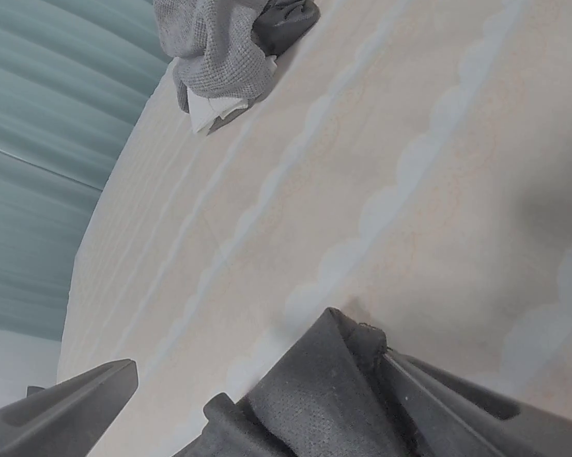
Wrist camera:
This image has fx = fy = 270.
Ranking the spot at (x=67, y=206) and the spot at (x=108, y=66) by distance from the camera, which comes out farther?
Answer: spot at (x=67, y=206)
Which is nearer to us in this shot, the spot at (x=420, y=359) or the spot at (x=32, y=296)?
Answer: spot at (x=420, y=359)
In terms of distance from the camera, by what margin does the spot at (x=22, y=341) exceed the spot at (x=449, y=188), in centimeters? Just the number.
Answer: 143.2
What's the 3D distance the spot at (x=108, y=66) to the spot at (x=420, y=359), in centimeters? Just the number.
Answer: 151.3
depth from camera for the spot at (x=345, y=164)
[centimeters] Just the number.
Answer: 14.1
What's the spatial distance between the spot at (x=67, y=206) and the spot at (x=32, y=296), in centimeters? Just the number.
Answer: 95.8
